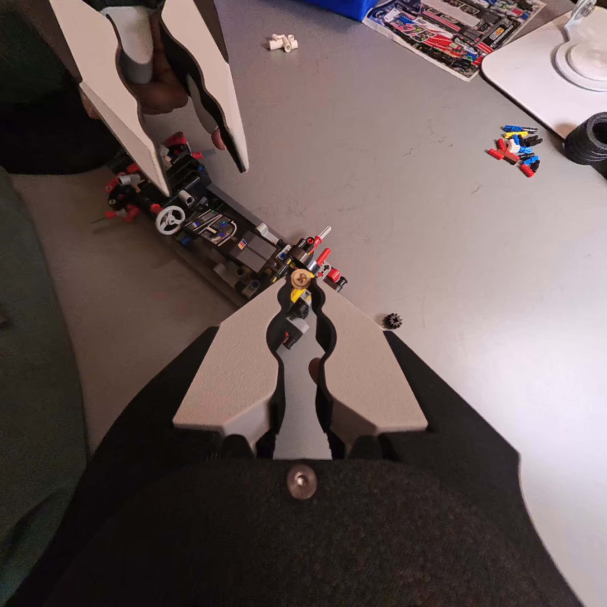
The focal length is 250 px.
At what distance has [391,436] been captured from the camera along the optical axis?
0.062m

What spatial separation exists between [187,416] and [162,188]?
0.503 feet

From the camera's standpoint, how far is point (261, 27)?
328mm

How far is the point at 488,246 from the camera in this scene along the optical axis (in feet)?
0.780

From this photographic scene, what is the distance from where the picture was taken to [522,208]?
0.250 m

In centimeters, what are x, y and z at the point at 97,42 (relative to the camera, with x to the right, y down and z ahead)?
(-11.3, -14.3, 13.9)

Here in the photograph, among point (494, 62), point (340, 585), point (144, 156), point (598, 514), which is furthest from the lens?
point (494, 62)

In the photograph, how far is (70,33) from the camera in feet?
0.441

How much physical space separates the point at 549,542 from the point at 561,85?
0.451 m

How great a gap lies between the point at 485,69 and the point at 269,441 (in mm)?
465

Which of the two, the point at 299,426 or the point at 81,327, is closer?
the point at 299,426

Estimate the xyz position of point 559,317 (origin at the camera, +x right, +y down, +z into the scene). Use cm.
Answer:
(21.9, 1.2, 21.8)

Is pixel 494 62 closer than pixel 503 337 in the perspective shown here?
No

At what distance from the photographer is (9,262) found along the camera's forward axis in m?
0.189

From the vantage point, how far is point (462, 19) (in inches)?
13.15

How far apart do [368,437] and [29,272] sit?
275mm

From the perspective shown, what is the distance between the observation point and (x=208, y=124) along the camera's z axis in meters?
0.207

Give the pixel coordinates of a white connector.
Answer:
(283, 42)

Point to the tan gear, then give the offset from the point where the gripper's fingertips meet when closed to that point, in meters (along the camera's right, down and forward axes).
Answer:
(300, 278), offset (-0.002, -0.001, 0.003)

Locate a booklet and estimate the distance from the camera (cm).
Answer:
(453, 33), 32.6 cm

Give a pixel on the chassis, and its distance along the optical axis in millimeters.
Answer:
(229, 239), 176 millimeters
